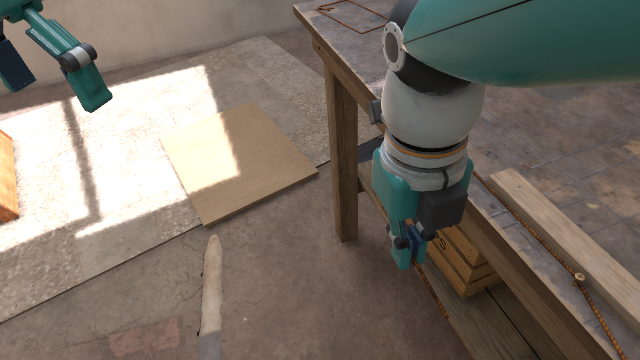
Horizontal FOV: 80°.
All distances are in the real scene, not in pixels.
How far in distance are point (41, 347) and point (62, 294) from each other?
0.198 m

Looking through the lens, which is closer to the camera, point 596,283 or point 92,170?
point 596,283

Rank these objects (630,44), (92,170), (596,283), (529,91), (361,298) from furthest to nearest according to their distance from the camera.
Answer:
(92,170), (361,298), (529,91), (596,283), (630,44)

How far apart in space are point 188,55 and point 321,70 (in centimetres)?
102.2

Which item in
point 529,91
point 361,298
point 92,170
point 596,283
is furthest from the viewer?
point 92,170

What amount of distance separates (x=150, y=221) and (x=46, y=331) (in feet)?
1.704

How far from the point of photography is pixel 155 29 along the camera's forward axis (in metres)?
2.622

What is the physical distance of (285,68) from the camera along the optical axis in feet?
8.241

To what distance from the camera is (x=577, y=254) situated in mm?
378

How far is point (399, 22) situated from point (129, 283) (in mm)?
1519

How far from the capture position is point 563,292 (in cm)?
36.8

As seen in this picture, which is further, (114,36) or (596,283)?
(114,36)

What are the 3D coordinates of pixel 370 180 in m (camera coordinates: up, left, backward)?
(-0.002, -0.168, -1.280)

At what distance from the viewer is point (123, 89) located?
97.23 inches

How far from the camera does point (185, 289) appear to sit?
141.2cm

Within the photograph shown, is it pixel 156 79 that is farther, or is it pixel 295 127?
pixel 156 79

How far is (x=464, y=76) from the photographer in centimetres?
19.2

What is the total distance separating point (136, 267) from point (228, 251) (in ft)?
1.178

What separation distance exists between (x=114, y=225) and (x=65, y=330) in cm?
45.4

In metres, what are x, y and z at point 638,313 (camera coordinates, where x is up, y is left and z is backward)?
(-0.116, -0.277, -0.333)

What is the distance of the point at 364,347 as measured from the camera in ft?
3.995

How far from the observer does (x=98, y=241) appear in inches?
62.60

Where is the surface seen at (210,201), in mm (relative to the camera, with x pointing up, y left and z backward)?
(-94, 480, -1681)
